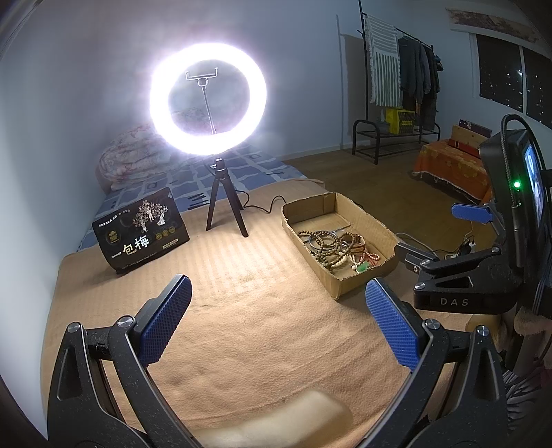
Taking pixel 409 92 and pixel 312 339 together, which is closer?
pixel 312 339

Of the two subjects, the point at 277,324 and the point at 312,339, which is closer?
the point at 312,339

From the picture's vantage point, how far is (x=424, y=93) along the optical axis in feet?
5.232

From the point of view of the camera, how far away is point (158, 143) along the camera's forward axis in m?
1.027

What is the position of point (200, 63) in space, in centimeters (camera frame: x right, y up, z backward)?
(-16.1, 32.7, -34.5)

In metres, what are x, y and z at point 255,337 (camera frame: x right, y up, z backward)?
(-0.034, -0.198, -0.308)

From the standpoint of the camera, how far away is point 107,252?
1.302 ft

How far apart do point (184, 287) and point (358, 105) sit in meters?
2.531

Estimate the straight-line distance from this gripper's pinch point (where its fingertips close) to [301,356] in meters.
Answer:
0.232

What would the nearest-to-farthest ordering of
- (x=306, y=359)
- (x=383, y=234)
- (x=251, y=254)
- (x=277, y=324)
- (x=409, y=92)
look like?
(x=306, y=359), (x=277, y=324), (x=383, y=234), (x=251, y=254), (x=409, y=92)

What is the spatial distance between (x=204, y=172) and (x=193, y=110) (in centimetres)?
43.7

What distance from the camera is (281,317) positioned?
33.9cm

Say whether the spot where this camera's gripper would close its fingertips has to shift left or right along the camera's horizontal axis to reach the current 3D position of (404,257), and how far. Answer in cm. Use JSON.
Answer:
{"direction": "right", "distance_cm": 11.7}

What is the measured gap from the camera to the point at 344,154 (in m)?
2.063

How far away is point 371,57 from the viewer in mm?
1368

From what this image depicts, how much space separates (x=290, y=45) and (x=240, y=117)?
1686mm

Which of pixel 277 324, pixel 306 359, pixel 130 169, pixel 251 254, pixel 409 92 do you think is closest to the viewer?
pixel 306 359

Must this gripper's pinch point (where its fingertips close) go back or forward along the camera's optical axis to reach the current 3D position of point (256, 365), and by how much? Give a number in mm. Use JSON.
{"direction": "forward", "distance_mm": 135}

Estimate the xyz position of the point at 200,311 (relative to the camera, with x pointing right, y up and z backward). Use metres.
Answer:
(-0.143, -0.178, -0.356)

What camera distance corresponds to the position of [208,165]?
3.630 feet

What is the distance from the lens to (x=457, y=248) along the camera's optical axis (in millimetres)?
801

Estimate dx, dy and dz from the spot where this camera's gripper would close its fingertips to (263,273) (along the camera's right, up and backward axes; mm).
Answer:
(-25, -81, -298)

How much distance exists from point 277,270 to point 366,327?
0.213 meters

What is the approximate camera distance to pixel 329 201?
56.4 cm

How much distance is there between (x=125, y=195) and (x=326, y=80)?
6.552 feet

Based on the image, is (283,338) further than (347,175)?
No

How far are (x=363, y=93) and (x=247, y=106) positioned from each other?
7.231 ft
